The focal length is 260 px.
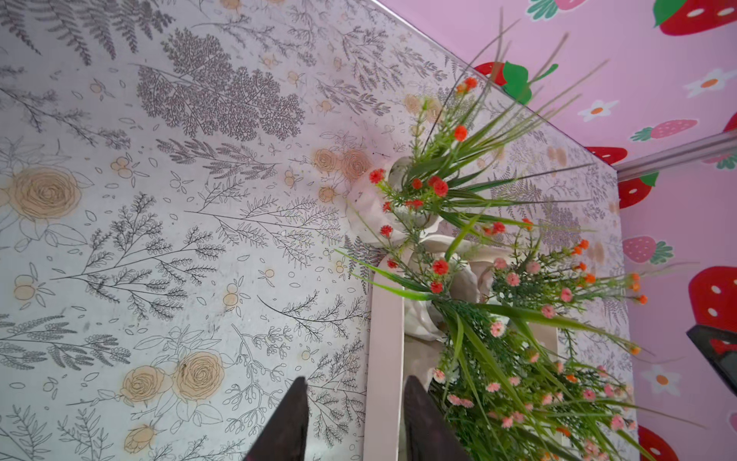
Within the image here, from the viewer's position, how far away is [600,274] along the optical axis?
1.805 ft

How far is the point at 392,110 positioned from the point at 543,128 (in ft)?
1.212

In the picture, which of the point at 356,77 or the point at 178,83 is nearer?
the point at 178,83

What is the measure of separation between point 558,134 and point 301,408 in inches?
27.33

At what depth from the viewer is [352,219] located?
30.9cm

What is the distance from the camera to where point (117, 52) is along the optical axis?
0.760 feet

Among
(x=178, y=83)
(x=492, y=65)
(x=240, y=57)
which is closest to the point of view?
(x=178, y=83)

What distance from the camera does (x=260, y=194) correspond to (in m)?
0.270

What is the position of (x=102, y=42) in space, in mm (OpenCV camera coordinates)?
(-227, -163, 228)

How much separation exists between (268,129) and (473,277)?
0.885 ft

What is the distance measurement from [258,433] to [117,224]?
0.213 metres

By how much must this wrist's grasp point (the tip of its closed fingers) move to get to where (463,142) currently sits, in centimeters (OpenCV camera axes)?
(7.3, -11.5, 8.8)

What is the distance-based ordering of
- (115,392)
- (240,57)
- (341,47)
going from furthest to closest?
(341,47) → (240,57) → (115,392)

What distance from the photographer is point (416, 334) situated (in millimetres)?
263

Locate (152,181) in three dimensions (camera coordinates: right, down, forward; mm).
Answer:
(-186, -49, 231)

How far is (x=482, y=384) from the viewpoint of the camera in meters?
0.190

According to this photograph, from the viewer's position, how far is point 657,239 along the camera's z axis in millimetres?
607

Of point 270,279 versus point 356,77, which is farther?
point 356,77

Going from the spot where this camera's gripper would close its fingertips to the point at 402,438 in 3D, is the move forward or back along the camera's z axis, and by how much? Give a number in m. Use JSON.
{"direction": "forward", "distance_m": 0.133}

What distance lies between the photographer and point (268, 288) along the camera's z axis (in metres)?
0.262

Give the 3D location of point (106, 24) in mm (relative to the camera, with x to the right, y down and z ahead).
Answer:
(-226, -181, 231)

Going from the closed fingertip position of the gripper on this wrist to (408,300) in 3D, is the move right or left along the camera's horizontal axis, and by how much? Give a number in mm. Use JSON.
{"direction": "right", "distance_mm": 47}

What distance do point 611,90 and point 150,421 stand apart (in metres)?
0.814

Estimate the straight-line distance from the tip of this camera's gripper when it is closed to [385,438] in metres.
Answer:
0.184

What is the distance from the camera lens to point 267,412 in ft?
0.811

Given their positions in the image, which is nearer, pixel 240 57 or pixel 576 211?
pixel 240 57

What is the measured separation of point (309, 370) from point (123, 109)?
286 millimetres
